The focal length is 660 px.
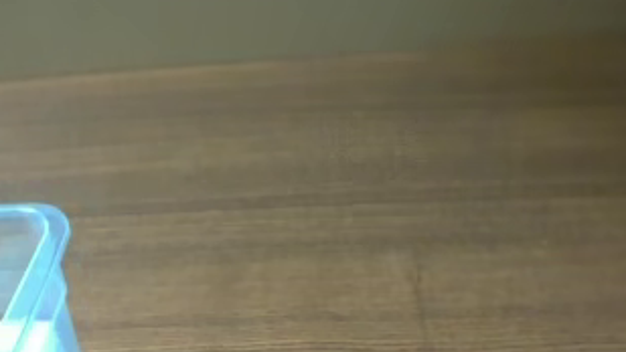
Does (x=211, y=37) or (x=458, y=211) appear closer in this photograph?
(x=458, y=211)

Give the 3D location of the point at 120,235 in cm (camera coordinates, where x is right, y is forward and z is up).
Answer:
(-12.3, 41.5, -3.8)

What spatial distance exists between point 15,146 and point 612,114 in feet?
1.536

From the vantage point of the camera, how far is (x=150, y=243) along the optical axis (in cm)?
40.7

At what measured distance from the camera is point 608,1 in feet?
2.034

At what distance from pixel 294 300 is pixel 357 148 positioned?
0.520 feet

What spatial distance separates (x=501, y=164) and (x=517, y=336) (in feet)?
0.518

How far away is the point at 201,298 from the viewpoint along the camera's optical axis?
0.366 m

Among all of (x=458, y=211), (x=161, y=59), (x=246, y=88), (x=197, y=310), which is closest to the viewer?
(x=197, y=310)

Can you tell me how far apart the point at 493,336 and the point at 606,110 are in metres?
0.263

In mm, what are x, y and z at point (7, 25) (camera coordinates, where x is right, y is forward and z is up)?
(-286, 593, 141)

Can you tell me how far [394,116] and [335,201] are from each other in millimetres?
121

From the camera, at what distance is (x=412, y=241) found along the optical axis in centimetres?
39.7

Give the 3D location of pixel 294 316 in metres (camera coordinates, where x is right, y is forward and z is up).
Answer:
(-0.010, 0.351, -0.074)

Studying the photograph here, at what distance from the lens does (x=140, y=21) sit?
600 millimetres

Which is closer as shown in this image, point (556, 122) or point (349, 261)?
point (349, 261)

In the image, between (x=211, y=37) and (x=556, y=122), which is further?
(x=211, y=37)

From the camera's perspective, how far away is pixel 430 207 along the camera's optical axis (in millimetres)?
425

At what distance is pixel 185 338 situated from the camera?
1.118ft

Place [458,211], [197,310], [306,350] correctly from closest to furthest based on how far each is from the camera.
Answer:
[306,350]
[197,310]
[458,211]

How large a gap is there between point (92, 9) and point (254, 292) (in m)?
0.355

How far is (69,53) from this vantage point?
2.014 feet

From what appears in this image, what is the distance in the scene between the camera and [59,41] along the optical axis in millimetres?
606
